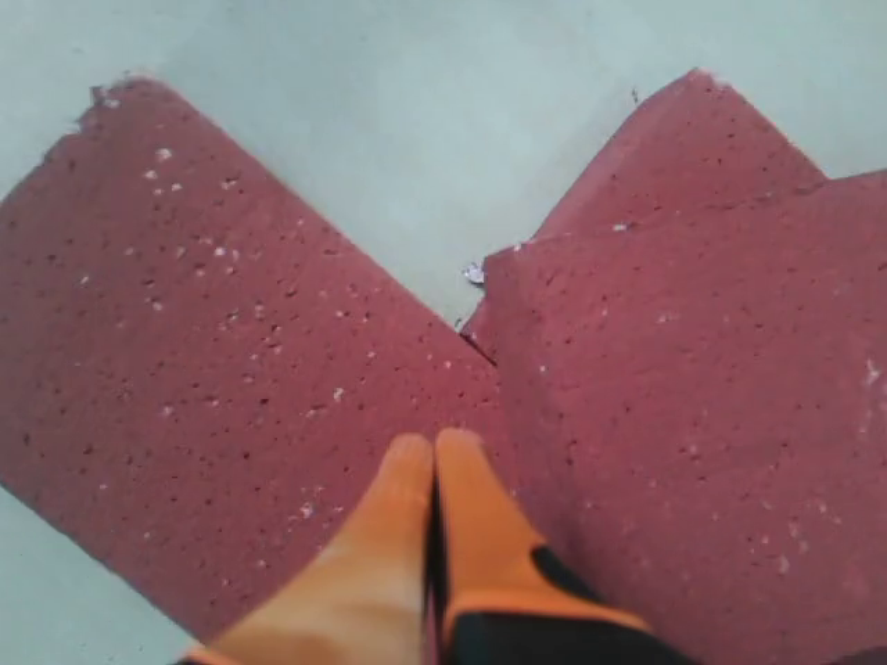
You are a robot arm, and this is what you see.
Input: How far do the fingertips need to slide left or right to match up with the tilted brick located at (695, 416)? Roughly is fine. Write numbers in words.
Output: Sixty-five millimetres to the right.
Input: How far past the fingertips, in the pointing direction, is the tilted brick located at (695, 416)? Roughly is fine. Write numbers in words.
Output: Forty-nine millimetres.
